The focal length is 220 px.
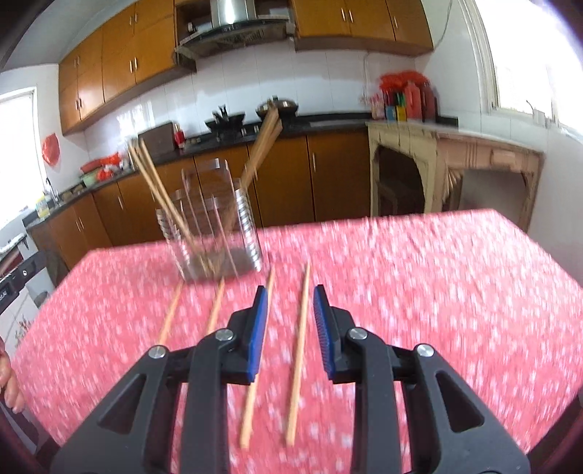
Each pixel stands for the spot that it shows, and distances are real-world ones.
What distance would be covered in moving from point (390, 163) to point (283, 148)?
683 mm

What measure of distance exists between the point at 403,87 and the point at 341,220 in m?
1.221

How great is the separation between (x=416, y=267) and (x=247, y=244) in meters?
0.261

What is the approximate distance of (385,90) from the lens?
1.453 metres

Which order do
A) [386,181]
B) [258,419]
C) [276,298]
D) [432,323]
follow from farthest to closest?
[386,181], [276,298], [432,323], [258,419]

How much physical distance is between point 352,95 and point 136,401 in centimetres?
207.7

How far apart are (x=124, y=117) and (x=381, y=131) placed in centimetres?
230.8

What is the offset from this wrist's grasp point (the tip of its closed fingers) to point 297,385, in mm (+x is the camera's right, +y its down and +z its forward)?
(5, 106, 53)

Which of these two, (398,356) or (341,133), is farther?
(341,133)

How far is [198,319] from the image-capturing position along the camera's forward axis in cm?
27.0

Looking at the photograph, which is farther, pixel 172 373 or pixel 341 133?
pixel 341 133

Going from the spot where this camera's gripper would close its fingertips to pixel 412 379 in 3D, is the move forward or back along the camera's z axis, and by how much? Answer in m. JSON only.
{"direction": "back", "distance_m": 0.070}

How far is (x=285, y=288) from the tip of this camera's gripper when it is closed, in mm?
184

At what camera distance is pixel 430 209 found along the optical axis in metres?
0.674

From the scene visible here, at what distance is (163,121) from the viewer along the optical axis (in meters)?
1.627

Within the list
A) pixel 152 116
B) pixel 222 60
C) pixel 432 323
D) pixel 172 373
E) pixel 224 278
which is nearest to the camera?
pixel 172 373

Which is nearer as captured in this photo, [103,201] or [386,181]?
[386,181]

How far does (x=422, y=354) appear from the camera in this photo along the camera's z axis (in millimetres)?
62

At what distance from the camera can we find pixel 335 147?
1304 mm

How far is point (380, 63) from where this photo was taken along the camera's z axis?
55.43 inches

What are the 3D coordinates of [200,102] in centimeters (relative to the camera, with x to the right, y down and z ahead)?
(-78.1, -117.6, 157.6)

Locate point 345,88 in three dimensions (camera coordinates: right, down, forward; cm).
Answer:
(46.5, -126.6, 155.5)

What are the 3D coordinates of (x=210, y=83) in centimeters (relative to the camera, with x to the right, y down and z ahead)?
(-69.0, -132.4, 149.8)

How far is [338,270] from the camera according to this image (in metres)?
0.330

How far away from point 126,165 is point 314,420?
8.013 ft

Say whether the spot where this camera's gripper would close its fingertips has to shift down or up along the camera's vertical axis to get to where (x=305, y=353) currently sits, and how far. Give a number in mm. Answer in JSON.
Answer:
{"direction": "down", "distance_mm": 87}

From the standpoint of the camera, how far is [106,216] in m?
1.483
